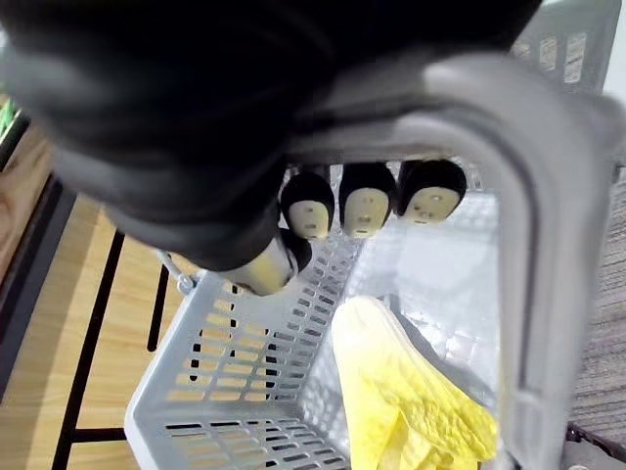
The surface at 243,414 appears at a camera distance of 11.9 in.
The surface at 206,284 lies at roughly 10.9 in from the camera.
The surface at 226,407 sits 11.6 in from the camera.
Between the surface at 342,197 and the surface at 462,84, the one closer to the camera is the surface at 462,84.
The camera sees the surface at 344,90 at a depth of 2.2 in.
